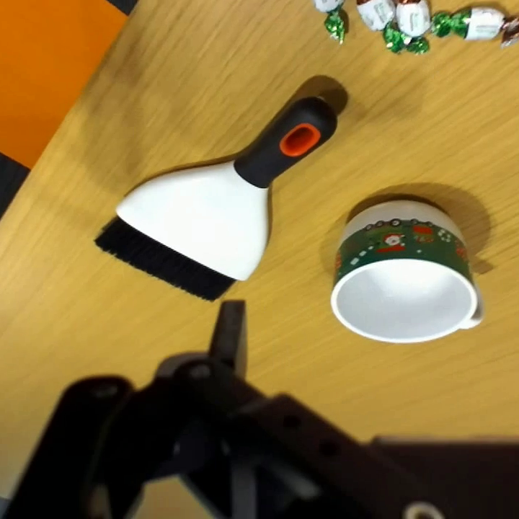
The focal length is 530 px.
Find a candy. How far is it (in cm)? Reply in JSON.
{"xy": [477, 22], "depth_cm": 34.4}
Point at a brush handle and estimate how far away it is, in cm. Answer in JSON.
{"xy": [301, 128], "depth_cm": 39.8}
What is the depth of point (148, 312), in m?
0.659
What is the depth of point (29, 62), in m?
1.241
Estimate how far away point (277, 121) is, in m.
0.396
